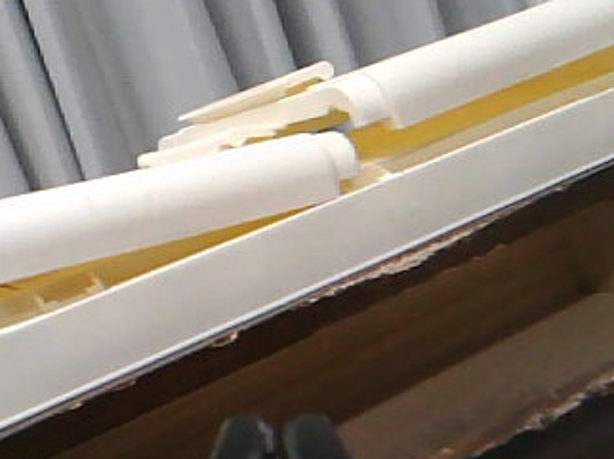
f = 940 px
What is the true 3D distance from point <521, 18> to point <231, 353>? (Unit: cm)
about 18.8 centimeters
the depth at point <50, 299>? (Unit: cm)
about 29.7 centimeters
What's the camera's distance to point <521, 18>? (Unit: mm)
about 388 millimeters
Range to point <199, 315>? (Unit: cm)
about 30.9 centimeters
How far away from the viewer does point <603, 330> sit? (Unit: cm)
about 44.7 centimeters
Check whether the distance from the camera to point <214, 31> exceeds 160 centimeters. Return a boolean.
false
